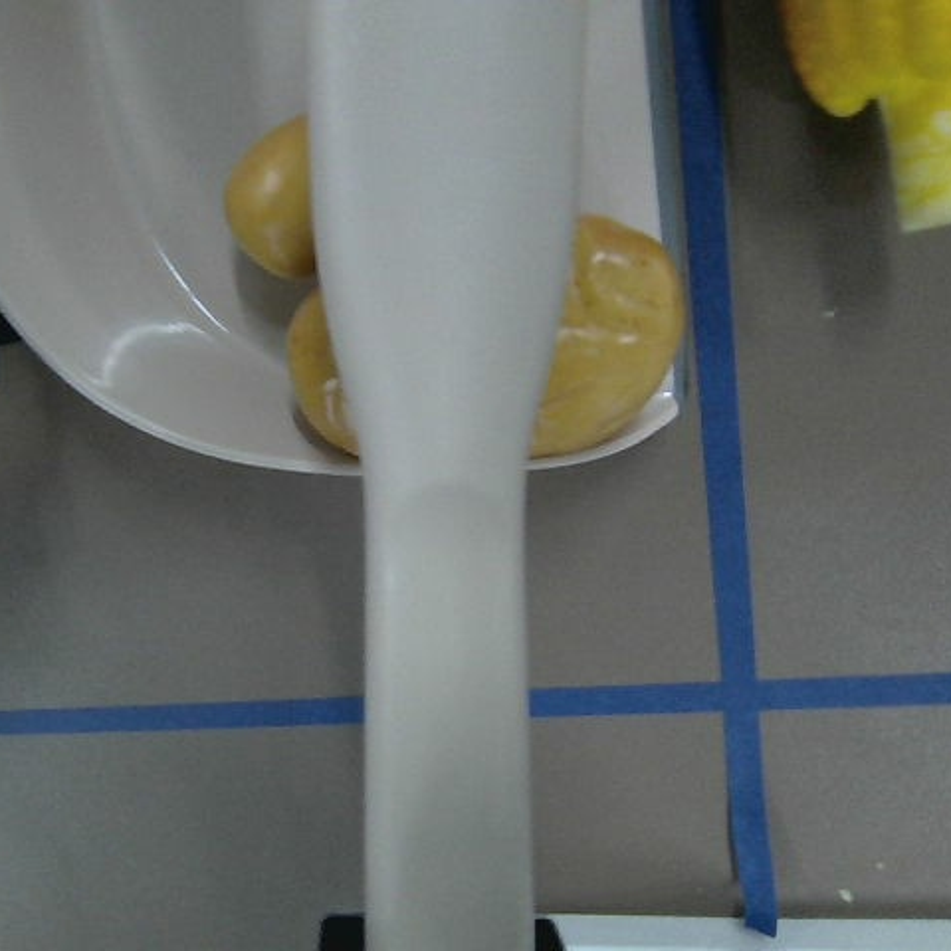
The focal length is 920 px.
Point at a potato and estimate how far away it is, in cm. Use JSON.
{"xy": [268, 187], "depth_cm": 21.9}
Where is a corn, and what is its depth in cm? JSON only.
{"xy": [906, 54], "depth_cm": 18.6}
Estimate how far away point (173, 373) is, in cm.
24.9
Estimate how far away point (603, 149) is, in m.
0.230
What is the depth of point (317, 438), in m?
0.238
